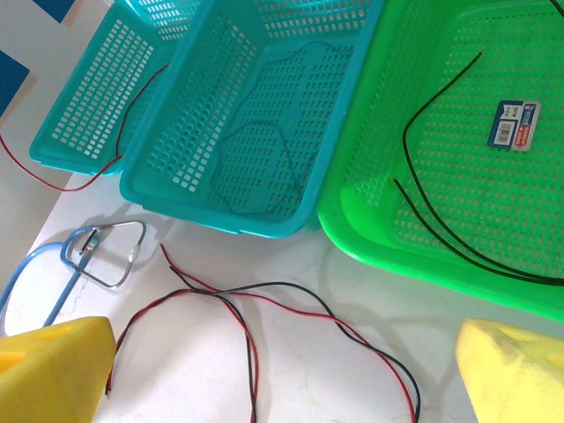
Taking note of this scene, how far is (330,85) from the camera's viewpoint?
45.4 centimetres

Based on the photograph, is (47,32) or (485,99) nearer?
(485,99)

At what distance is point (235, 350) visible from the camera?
14.92 inches

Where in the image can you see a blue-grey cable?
[282, 137]

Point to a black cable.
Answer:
[428, 204]

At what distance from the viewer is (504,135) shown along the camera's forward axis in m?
0.331

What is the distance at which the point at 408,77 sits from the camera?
0.369 metres

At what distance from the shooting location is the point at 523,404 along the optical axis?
0.230 feet

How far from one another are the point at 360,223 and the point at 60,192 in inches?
24.62

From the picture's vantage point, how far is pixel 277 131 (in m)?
0.466

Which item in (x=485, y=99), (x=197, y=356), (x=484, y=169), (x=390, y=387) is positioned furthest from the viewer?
(x=197, y=356)

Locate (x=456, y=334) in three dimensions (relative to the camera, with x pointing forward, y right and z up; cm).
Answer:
(29.4, 15.0, -10.5)

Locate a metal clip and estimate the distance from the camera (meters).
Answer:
(89, 242), 0.548 meters

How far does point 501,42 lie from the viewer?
1.208 ft

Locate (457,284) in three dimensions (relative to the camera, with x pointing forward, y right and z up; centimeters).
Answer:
(22.2, 11.5, -4.7)

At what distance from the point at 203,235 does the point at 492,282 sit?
341mm

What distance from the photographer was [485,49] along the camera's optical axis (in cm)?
37.5

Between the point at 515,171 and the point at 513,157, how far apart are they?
0.015 m

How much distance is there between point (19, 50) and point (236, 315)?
0.615 m

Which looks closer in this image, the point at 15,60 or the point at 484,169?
the point at 484,169
